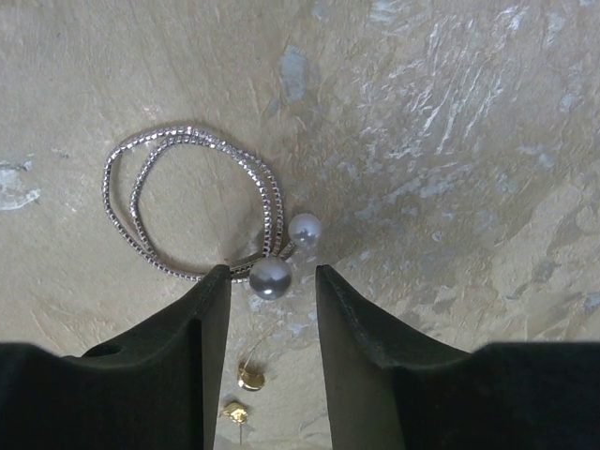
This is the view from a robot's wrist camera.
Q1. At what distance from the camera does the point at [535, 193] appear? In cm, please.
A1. About 14.3 cm

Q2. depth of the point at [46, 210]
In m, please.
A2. About 0.141 m

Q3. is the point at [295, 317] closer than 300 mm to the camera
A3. Yes

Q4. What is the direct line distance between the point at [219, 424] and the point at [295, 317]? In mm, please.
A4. About 83 mm

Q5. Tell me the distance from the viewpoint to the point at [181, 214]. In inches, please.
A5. About 5.6 in

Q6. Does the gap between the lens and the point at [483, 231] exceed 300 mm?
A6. No

